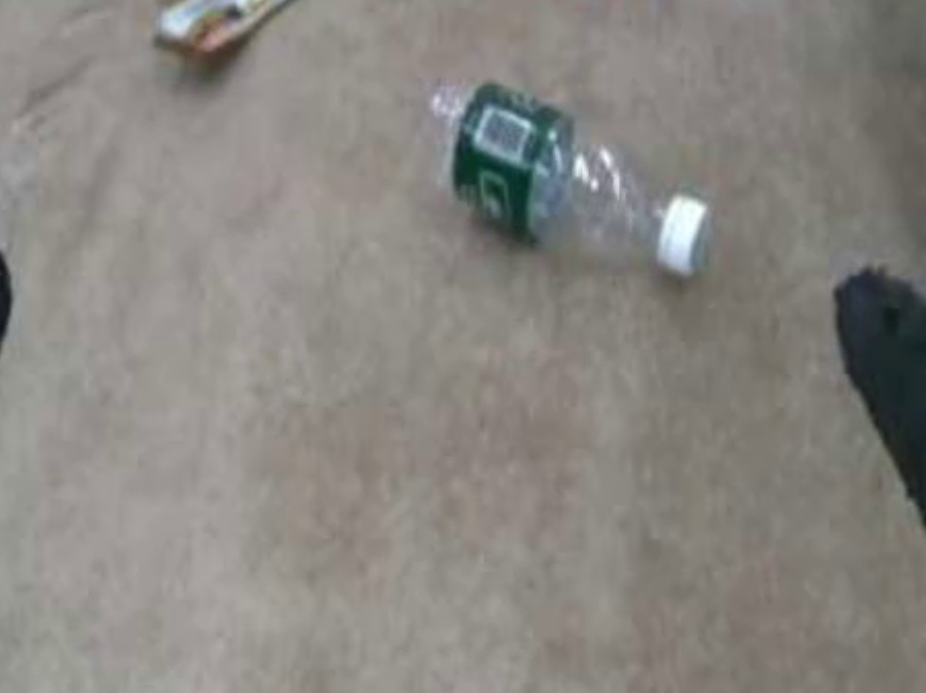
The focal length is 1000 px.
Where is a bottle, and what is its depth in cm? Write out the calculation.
Position in the image: (552, 186)
Edges: (431, 106), (695, 274)
Span in the image = sqrt((695 - 431)^2 + (274 - 106)^2) = 313 px
Actual span ≈ 17.4 cm
Distance from the camera = focal length * actual span / span in the image = 1000 * 17.4 / 313 = 55.6 cm
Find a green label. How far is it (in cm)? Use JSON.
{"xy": [511, 130], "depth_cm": 58.9}
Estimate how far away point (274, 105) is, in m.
0.77
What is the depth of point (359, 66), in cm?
77.5
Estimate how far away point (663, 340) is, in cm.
55.7
